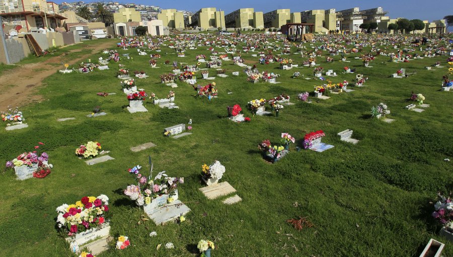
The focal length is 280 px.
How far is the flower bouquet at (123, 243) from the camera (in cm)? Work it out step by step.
Edge pixels: (115, 243), (130, 243)
Physical span: about 28.7 cm
Apparent span = 130 - 115 = 15 px
Distance = focal length * physical span / apparent span = 280 * 28.7 / 15 = 535.7 cm
